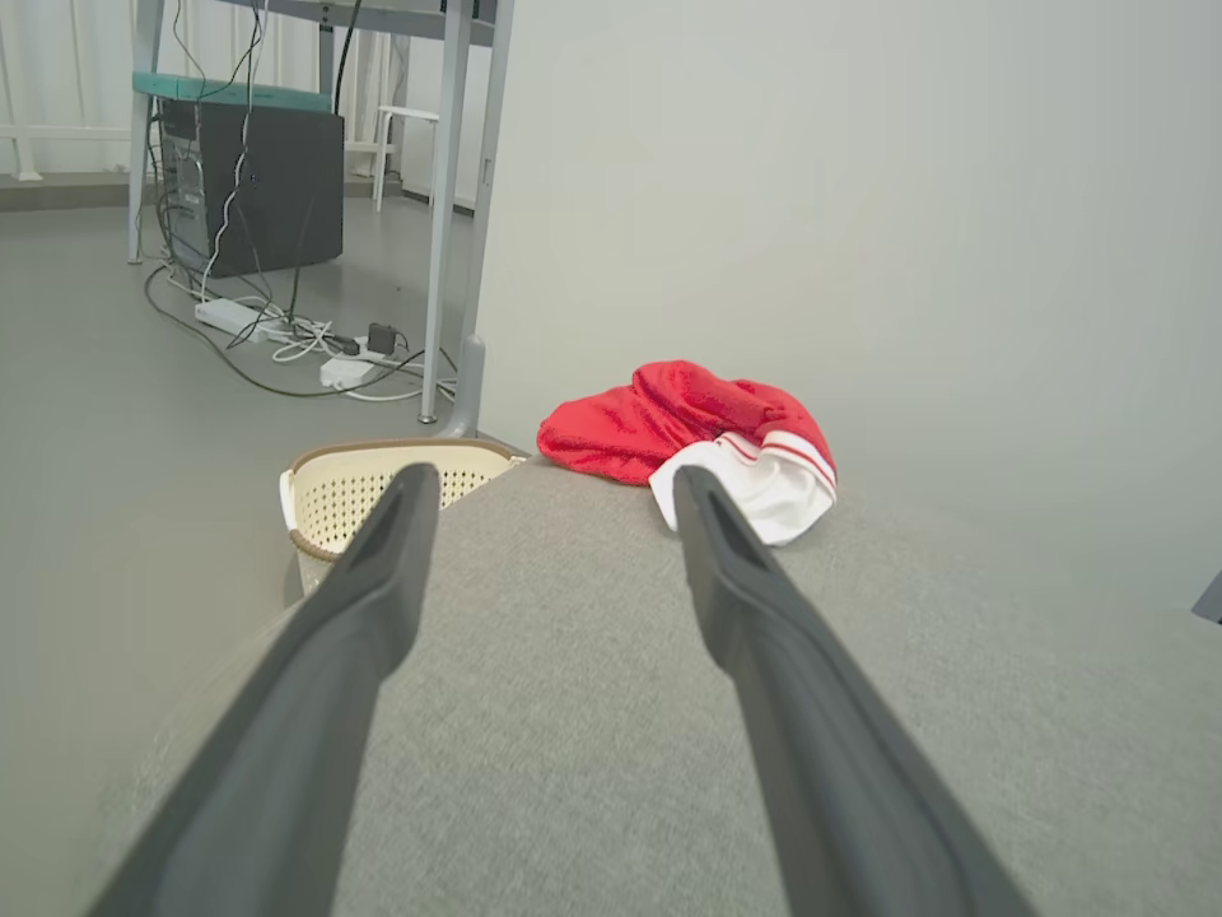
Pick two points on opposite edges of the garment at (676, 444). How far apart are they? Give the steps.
Physical span ~ 21.3 cm
Edge pixels: (557, 409), (834, 491)
Apparent span = sqrt((834 - 557)**2 + (491 - 409)**2) = 289 px
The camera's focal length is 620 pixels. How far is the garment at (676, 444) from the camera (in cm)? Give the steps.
Distance = focal length * physical span / apparent span = 620 * 21.3 / 289 = 45.7 cm
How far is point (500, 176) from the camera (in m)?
0.896
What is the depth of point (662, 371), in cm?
51.1
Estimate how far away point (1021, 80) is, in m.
0.581
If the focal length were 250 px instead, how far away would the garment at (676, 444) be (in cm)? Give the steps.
Distance = focal length * physical span / apparent span = 250 * 21.3 / 289 = 18.4 cm
